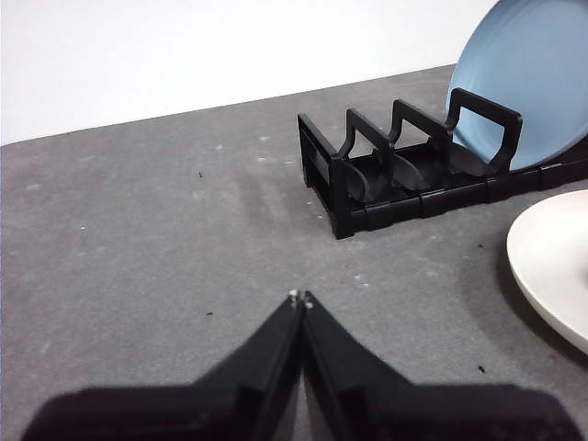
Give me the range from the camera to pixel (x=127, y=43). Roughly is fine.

672 millimetres

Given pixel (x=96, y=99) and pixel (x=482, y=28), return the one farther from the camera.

Pixel (x=96, y=99)

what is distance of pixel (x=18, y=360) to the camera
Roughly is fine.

285 millimetres

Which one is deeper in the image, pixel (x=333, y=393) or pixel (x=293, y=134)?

Pixel (x=293, y=134)

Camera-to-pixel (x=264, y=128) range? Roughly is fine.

629 millimetres

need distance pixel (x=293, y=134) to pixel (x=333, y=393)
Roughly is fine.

542 millimetres

